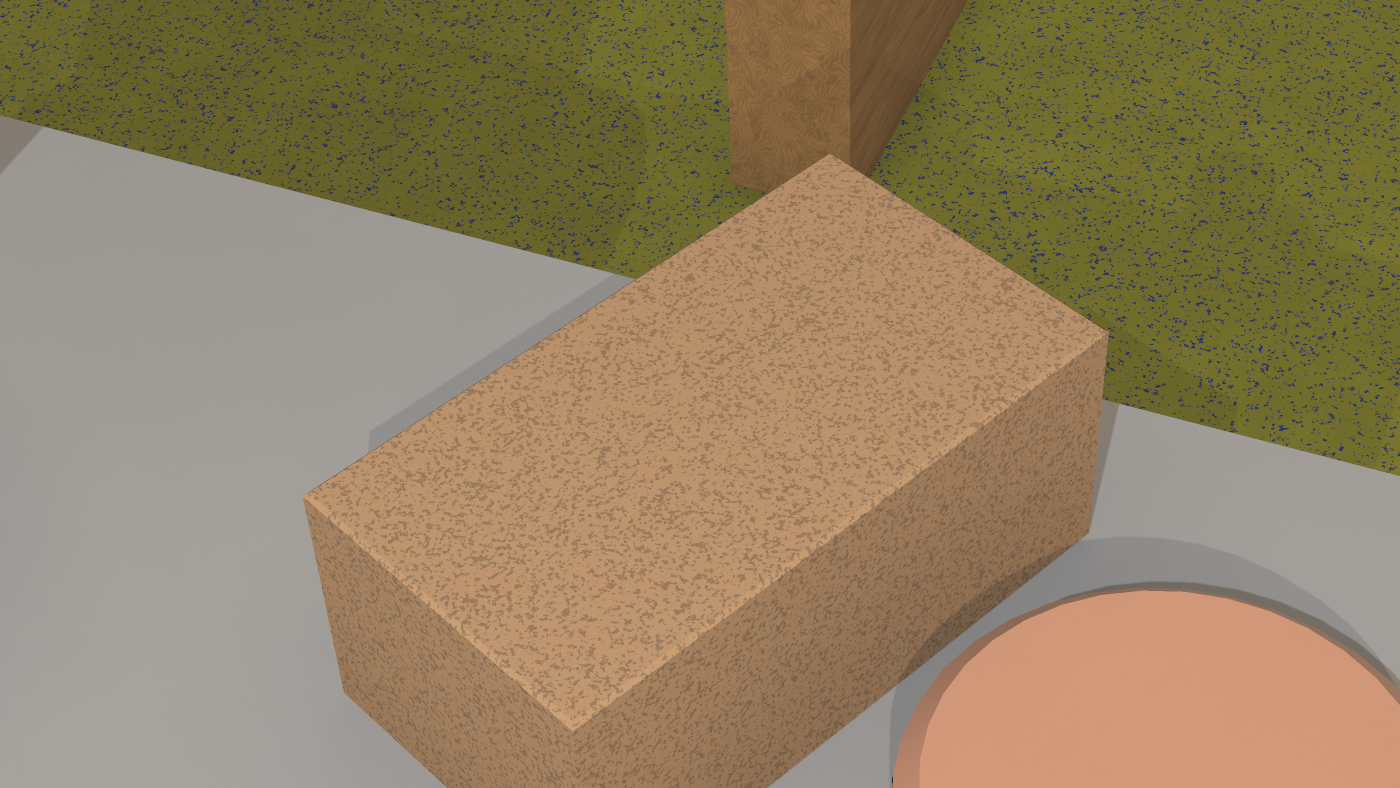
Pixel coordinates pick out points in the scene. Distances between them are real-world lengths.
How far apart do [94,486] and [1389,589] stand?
23.6 centimetres

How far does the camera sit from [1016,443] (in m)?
0.443

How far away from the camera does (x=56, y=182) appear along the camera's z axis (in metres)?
0.561

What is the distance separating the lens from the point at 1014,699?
0.412 metres

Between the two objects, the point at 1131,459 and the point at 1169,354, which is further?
the point at 1169,354

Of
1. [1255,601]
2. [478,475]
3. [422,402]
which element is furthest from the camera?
[422,402]

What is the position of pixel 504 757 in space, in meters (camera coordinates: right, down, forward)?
(-0.031, 0.057, 0.418)

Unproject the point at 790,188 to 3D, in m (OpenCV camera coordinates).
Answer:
(0.016, -0.036, 0.473)

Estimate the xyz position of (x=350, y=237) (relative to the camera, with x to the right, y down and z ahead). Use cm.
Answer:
(-7.1, -3.2, 54.6)

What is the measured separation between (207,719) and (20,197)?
0.150 m

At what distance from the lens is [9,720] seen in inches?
18.16

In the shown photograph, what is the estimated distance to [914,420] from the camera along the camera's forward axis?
432 millimetres

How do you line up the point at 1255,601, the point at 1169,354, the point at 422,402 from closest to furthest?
the point at 1255,601 → the point at 422,402 → the point at 1169,354

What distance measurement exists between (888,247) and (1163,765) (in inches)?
4.20

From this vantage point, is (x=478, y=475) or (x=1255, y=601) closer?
(x=478, y=475)

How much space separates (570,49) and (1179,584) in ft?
5.049

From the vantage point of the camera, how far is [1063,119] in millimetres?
1897

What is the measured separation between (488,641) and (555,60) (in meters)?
1.590

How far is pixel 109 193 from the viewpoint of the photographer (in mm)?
558

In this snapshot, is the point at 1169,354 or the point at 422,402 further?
the point at 1169,354

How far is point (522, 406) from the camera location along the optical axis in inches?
17.22

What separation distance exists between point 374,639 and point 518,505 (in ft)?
0.117

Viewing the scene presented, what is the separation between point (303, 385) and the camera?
516 millimetres
